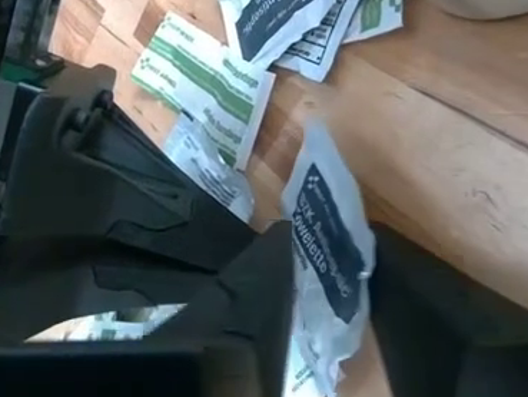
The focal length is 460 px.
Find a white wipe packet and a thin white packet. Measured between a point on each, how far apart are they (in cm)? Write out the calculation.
White wipe packet: pixel (324, 205), depth ≈ 11.9 cm
Thin white packet: pixel (377, 19), depth ≈ 12.6 cm
Offset across the image ≈ 5.3 cm
Depth offset = 12.6 - 11.9 = 0.7 cm
Total distance = √(offset across the image² + depth offset²) = √(5.3² + 0.7²) = 5.3 cm
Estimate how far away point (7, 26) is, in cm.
10.3
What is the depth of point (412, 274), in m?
0.075
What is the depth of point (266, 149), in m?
0.150
